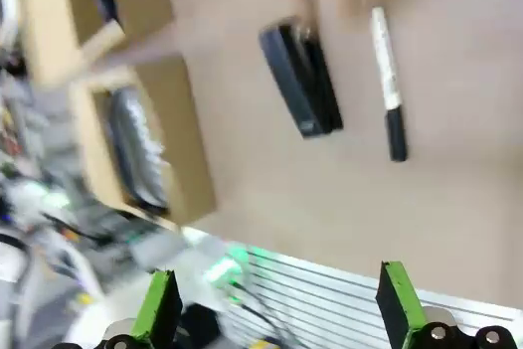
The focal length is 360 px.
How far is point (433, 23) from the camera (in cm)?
25.2
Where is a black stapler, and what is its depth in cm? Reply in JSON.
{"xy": [290, 47], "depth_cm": 31.0}
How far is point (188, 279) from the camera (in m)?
0.80
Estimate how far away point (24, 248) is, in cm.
71.4
